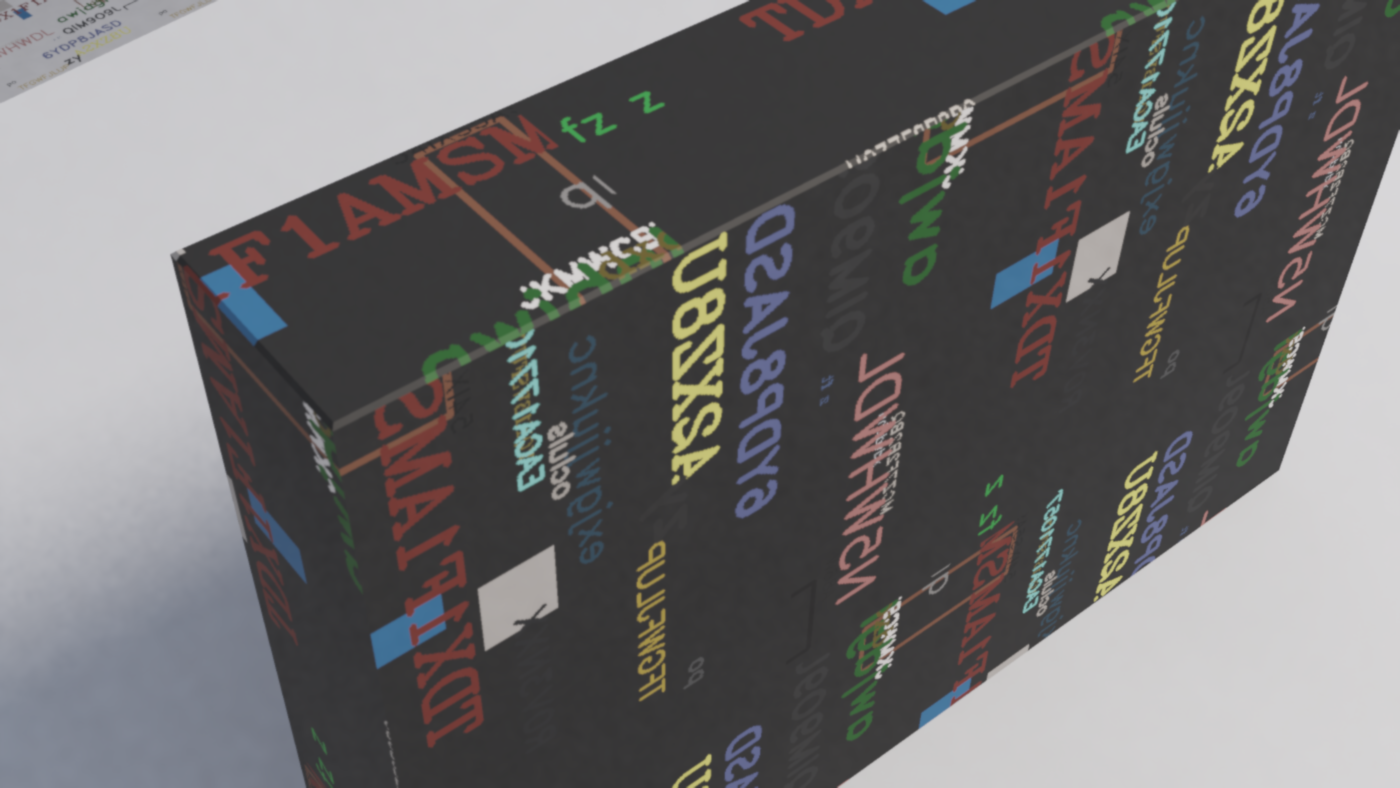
greater camera distance (the surface at (1118,497), the surface at (1211,126)) ... the surface at (1118,497)
the surface at (245,477) camera range ... 12 inches
the surface at (1211,126)–the surface at (931,192) distance ... 3 inches
the surface at (1153,72) distance to camera ... 13 inches
